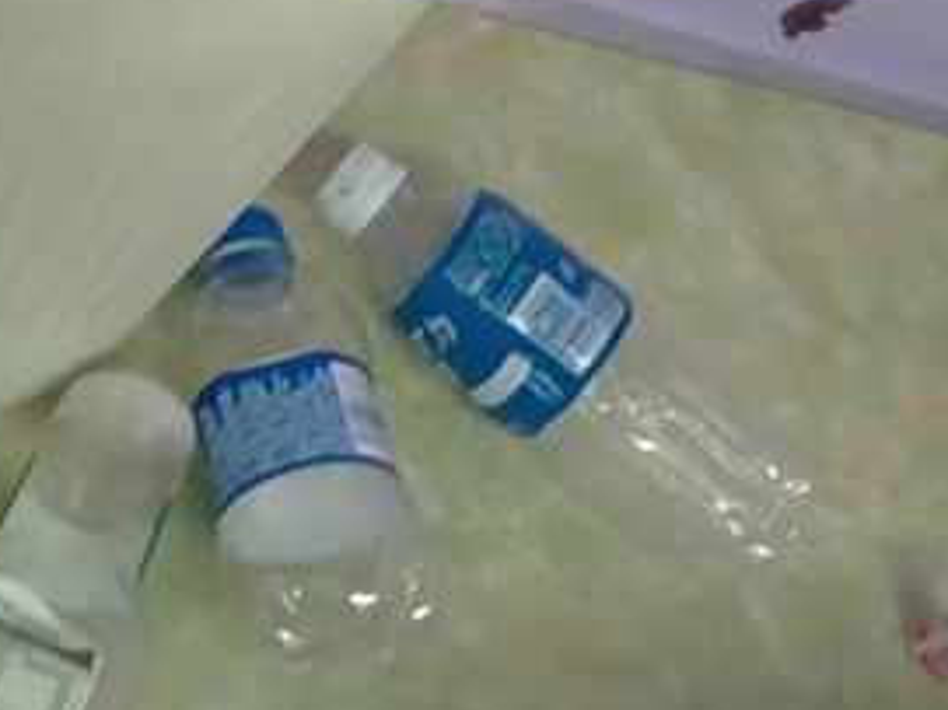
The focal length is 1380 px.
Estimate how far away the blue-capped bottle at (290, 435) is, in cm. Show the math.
Physical size ≈ 5.3 cm
Endpoints: (206, 461), (380, 409)
Size in the image = sqrt((380 - 206)^2 + (461 - 409)^2) = 182 px
Depth = focal length * physical size / size in the image = 1380 * 5.3 / 182 = 40.2 cm
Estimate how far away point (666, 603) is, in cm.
52.3
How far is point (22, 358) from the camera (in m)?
0.359
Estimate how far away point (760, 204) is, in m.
0.662
